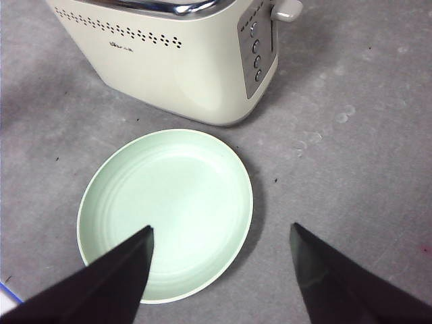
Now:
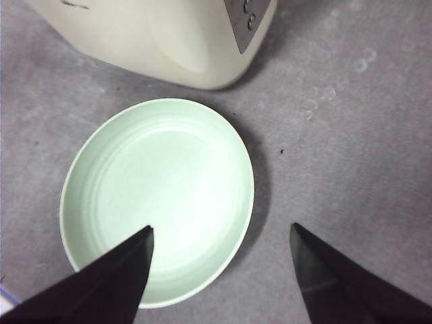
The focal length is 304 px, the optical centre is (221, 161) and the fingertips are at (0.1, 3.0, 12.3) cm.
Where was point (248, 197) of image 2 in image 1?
[247, 214]
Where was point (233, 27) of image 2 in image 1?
[244, 77]
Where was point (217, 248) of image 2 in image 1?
[216, 257]
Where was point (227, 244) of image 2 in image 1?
[226, 252]
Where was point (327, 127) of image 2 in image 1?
[314, 164]
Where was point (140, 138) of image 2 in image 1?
[155, 160]
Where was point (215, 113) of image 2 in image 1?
[223, 144]
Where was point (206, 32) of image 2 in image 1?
[225, 78]
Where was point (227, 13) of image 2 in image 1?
[242, 65]
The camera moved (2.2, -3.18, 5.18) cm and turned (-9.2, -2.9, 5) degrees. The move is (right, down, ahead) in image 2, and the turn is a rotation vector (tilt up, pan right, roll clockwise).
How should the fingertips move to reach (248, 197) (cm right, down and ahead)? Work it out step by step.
Same point in image 1: (247, 214)
Lens distortion: small
Corrected for the turn = (247, 214) rotated by (9.2, 2.9, -5) degrees = (264, 162)
Disparity in y = 162 - 197 = -35 px
Pixels from centre = 162 - 161 = 1 px
Depth = (focal length × move down - pixels from centre × move ahead) / disparity = (304 × (-3.18) - 1 × 5.18) / (-35) = (-966.72 - 5.18) / (-35) = -971.9 / (-35) = 27.8 cm
Right of the camera = (x - centre x) × depth / focal length = (248 - 221) × 27.8 / 304 = 2.5 cm
Down from the camera = (y - centre y) × depth / focal length = (197 - 161) × 27.8 / 304 = 3.3 cm
Offset = (right, down, depth) - fingertips = (2.5, 3.3, 27.8) - (0.1, 3.0, 12.3) = (2.4, 0.3, 15.5) cm
Would closing now pinch that exact spot? no
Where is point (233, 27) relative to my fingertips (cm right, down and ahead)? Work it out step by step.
Same point in image 1: (244, 77)
Lens distortion: small, but the parallax is too slight for a reliable depth
Depth by eye ≈ 26.2 cm
Right of the camera = (x - centre x) × depth / focal length = (233 - 221) × 26.2 / 304 = 1.0 cm
Down from the camera = (y - centre y) × depth / focal length = (27 - 161) × 26.2 / 304 = -11.5 cm
Offset = (right, down, depth) - fingertips = (1.0, -11.5, 26.2) - (0.1, 3.0, 12.3) = (0.9, -14.5, 13.9) cm
Would closing now pinch that exact spot? no
